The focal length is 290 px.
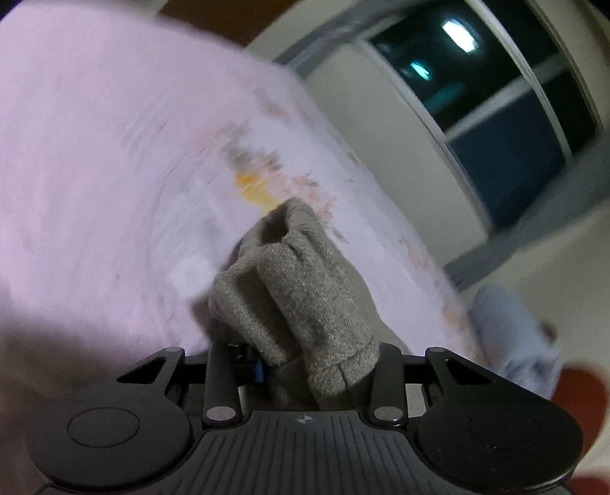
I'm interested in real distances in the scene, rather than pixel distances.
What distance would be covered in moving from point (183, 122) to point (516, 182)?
2047 mm

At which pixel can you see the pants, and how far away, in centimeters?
(301,297), 10.1 centimeters

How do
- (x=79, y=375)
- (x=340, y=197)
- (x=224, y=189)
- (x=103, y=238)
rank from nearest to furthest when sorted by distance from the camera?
(x=79, y=375), (x=103, y=238), (x=224, y=189), (x=340, y=197)

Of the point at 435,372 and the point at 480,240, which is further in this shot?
the point at 480,240

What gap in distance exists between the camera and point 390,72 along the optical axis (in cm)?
131.5

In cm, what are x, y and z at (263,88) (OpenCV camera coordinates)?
(-8.9, -36.3, 50.1)

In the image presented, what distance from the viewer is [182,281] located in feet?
0.40

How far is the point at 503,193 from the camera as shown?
1.55 m

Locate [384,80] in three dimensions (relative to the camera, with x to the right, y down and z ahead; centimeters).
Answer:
(44.0, -104.9, 133.6)

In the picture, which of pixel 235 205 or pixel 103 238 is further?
pixel 235 205

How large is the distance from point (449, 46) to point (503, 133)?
2.154 ft

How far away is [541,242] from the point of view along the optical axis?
1.57m

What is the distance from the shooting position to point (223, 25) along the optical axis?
122.2 centimetres

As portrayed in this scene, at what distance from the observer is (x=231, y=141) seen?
254mm

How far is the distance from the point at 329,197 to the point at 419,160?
136.3cm

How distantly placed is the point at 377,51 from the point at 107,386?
1839mm

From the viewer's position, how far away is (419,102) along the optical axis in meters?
1.38

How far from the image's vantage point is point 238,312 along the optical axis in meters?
0.11
